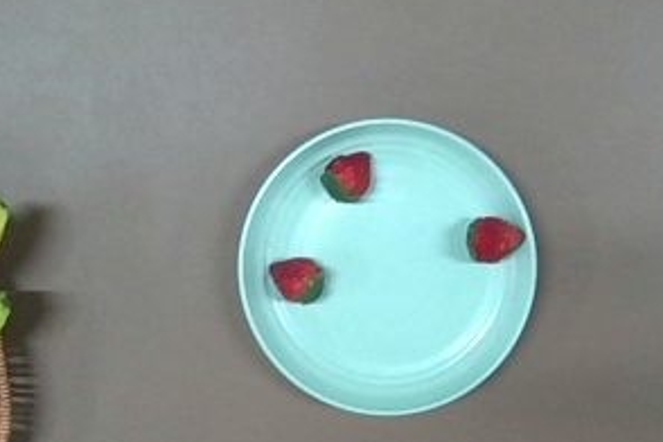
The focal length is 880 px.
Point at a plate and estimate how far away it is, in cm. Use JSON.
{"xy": [411, 325], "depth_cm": 61.2}
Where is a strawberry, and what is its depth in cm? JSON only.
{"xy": [296, 276], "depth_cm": 58.2}
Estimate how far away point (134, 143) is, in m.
0.586
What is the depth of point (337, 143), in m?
0.577
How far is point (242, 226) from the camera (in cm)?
60.0
